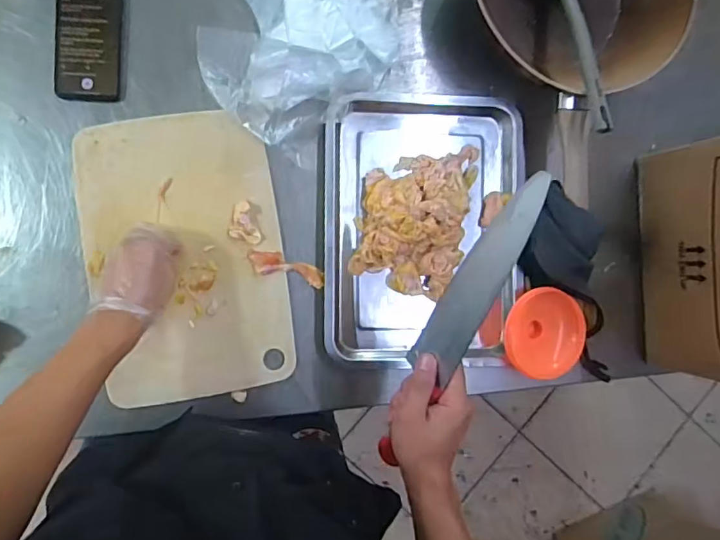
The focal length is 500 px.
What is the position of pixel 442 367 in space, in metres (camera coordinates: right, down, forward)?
(0.080, 0.095, 0.511)

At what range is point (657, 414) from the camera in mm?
1660

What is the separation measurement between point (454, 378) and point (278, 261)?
0.256 meters

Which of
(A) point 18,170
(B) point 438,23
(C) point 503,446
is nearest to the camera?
(A) point 18,170

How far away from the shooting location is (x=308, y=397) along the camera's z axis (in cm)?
64.6

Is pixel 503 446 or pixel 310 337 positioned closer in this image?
pixel 310 337

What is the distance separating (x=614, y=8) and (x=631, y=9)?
0.078 feet

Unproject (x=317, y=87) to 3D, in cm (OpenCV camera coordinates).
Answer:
(-5.4, -22.5, 60.3)

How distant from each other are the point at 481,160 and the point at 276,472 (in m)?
0.471

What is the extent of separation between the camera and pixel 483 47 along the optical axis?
68.2cm

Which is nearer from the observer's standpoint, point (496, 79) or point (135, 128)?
point (135, 128)

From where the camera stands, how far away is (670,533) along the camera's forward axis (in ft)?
5.086

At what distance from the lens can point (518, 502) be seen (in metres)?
1.563

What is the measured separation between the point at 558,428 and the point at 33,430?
150.8 cm

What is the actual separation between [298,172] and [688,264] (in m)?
0.481

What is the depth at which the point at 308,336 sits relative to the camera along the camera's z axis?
648 millimetres

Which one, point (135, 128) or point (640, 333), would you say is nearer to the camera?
point (135, 128)

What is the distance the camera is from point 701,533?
5.023 ft

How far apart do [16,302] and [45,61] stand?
297mm

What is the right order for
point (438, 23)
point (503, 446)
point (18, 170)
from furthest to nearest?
point (503, 446), point (438, 23), point (18, 170)

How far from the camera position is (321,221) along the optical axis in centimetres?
63.1

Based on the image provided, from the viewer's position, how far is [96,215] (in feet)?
1.915

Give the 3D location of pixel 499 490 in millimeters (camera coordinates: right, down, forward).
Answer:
(406, 649, 1570)
